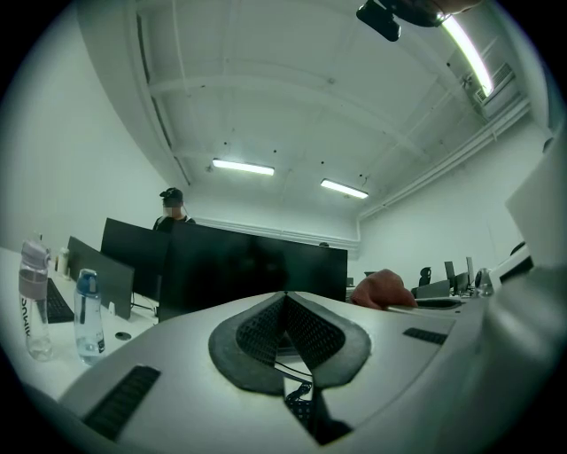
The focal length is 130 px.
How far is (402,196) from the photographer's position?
2.48 metres

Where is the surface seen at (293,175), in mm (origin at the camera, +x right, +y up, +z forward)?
(223, 1210, 3067)

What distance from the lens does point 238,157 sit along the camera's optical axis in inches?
108.38

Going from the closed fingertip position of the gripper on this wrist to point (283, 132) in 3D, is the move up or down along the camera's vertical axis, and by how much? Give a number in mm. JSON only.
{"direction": "up", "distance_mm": 1794}

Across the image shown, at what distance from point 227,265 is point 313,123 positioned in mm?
2566

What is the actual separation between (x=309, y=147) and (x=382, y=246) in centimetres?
301.3

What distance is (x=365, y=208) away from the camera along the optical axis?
3599 millimetres

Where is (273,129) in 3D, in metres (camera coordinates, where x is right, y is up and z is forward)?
(-0.203, 1.770, 2.153)

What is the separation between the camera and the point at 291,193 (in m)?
3.67

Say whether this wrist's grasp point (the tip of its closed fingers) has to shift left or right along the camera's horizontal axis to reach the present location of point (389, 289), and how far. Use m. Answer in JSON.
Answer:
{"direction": "right", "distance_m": 0.127}

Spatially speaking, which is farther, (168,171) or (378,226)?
(378,226)

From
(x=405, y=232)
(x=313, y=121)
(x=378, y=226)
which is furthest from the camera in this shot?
(x=378, y=226)

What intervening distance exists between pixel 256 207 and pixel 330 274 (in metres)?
3.22

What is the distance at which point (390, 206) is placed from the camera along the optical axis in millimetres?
2981

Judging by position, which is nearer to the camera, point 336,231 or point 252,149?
point 252,149

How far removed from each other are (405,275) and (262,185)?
4.09 m

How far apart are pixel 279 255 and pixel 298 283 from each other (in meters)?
0.11

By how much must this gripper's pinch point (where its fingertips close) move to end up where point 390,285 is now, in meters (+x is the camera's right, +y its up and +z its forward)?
(0.131, -0.025, 0.030)

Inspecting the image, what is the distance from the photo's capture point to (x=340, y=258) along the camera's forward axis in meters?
0.47

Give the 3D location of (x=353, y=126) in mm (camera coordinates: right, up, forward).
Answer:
(1209, 1754, 1881)

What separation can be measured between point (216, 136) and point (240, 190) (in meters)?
1.55

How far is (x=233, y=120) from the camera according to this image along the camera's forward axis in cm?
196.2

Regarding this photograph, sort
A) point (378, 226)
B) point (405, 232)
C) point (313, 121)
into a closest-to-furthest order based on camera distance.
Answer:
point (313, 121)
point (405, 232)
point (378, 226)

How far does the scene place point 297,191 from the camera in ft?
11.80

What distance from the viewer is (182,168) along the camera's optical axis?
2.85 metres

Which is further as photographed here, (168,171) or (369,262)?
(369,262)

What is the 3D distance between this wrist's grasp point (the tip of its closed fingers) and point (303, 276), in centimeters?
33.6
